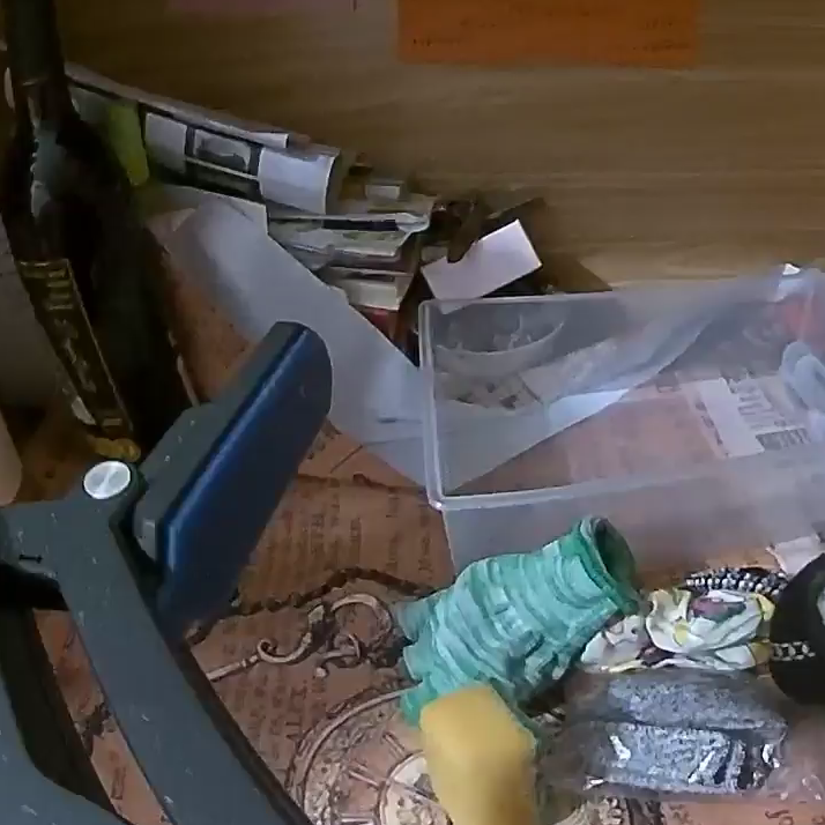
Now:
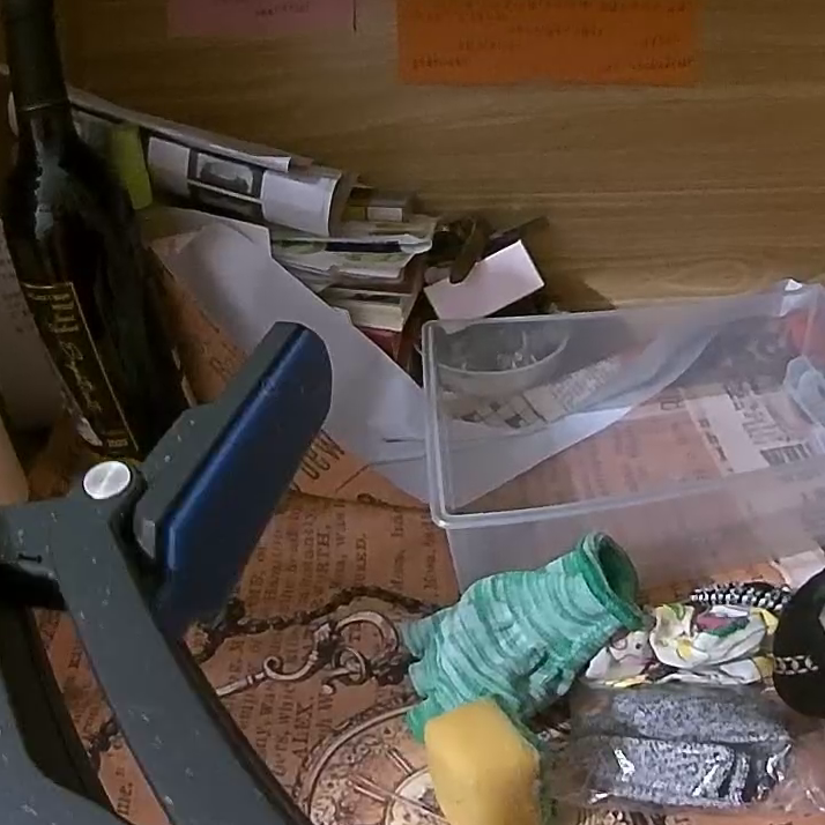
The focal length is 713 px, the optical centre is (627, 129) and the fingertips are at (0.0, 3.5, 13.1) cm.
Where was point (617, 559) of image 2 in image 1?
[614, 543]
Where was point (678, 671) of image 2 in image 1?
[674, 657]
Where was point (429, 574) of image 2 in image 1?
[424, 556]
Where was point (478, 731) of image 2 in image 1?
[474, 717]
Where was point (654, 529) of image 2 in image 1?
[651, 513]
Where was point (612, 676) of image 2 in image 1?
[608, 661]
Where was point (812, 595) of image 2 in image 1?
[809, 581]
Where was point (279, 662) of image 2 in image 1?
[272, 644]
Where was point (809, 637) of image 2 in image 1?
[805, 623]
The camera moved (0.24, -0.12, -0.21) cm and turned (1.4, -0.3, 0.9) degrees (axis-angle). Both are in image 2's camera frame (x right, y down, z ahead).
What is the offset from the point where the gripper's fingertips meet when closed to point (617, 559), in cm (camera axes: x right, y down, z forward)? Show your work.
Same point in image 1: (614, 543)
Lens distortion: too large to triangulate
Depth ~ 25.8 cm
Right of the camera ~ -0.4 cm
Down from the camera ~ 18.0 cm
From the fingertips = (right, down, depth) - fingertips = (-0.4, 18.0, 25.8) - (0.0, 3.5, 13.1) = (-0.4, 14.5, 12.7) cm
Between the fingers? no
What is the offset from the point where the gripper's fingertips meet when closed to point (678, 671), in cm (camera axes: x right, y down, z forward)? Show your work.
Same point in image 1: (674, 657)
Lens distortion: too large to triangulate
Depth ~ 22.5 cm
Right of the camera ~ 2.1 cm
Down from the camera ~ 21.9 cm
From the fingertips = (right, down, depth) - fingertips = (2.1, 21.9, 22.5) - (0.0, 3.5, 13.1) = (2.1, 18.4, 9.4) cm
Between the fingers? no
